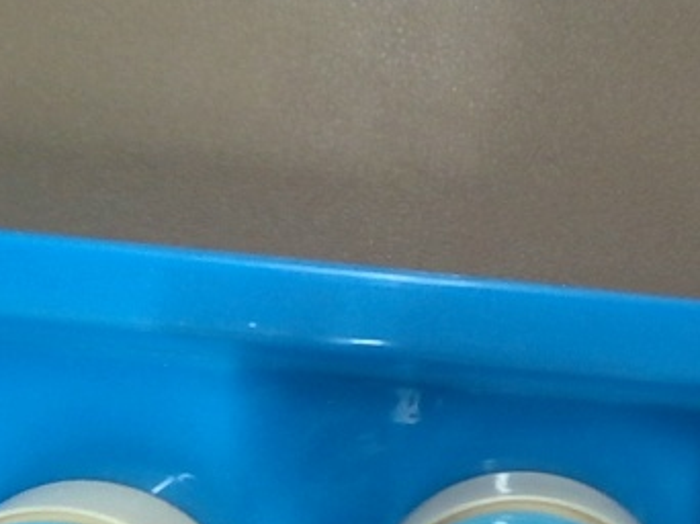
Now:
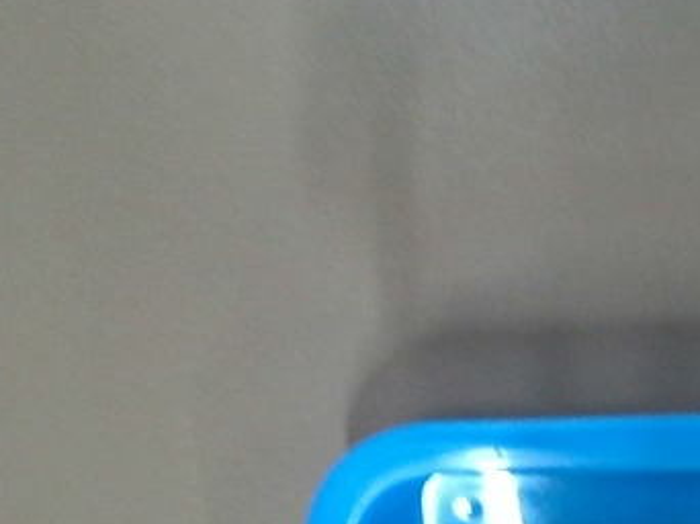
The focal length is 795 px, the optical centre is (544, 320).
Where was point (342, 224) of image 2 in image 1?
out of view
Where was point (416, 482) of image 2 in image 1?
out of view
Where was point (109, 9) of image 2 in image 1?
out of view
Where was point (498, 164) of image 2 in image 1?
out of view
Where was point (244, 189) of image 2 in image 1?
out of view
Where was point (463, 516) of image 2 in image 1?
out of view
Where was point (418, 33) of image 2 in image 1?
out of view
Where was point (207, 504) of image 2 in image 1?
out of view
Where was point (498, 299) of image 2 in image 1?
out of view
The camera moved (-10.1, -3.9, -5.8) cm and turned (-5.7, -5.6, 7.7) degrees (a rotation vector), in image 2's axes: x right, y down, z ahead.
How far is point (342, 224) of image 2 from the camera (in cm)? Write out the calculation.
Match in image 1: out of view, so can't triangulate
Depth by eye ≈ 21.5 cm
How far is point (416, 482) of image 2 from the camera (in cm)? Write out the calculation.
Match in image 1: out of view, so can't triangulate
Depth by eye ≈ 20.2 cm
